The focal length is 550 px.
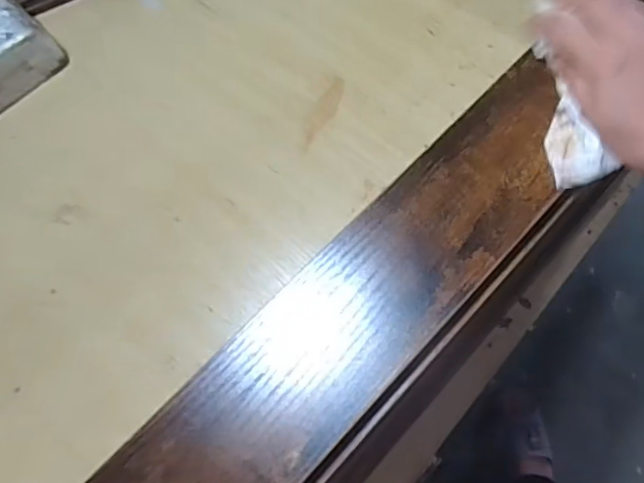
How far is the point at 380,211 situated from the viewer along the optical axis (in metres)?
0.35

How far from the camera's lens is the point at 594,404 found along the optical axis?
46.32 inches

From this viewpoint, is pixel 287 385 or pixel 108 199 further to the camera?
pixel 108 199

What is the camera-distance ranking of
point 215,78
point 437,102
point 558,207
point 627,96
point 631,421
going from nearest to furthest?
point 627,96 < point 558,207 < point 437,102 < point 215,78 < point 631,421

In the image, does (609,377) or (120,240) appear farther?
(609,377)

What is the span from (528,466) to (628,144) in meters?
1.01

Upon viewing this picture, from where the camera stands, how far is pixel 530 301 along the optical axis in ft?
1.53

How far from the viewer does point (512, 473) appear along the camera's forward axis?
1.14 meters

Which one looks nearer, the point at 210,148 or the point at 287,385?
the point at 287,385

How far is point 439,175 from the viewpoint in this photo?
350 millimetres

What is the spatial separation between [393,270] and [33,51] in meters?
0.49

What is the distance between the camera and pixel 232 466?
0.33 metres

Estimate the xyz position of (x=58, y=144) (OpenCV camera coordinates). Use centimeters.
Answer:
(-26.8, -10.6, 60.3)

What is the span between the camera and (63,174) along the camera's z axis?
591mm

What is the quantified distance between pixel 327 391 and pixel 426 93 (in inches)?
13.34

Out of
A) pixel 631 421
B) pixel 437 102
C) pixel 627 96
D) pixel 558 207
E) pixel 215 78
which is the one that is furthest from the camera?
pixel 631 421

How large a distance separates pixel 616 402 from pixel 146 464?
113.9 cm

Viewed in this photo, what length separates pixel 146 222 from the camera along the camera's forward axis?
22.19 inches

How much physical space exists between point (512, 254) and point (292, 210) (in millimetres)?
257

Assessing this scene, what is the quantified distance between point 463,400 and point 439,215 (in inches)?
7.67

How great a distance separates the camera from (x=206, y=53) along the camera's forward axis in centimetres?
61.0

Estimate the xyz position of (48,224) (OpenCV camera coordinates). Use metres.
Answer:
(-0.259, -0.022, 0.576)

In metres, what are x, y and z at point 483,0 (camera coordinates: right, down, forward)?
(0.182, -0.272, 0.563)
